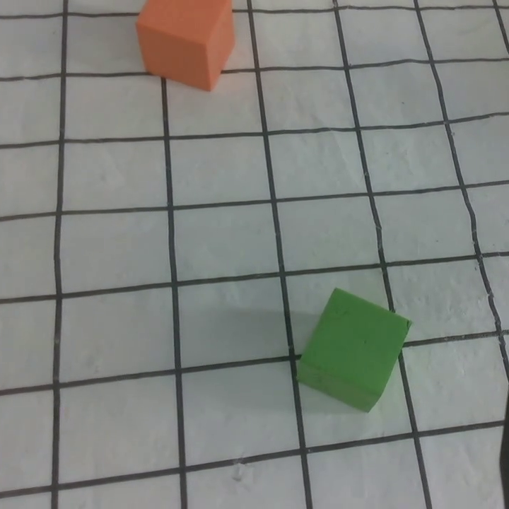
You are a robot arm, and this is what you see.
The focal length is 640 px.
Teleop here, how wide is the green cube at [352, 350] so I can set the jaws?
Probably around 3.4 centimeters.
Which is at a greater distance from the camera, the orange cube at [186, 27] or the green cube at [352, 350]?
The orange cube is the more distant one.
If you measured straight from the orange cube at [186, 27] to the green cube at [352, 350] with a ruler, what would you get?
Straight line: 17.5 centimeters.
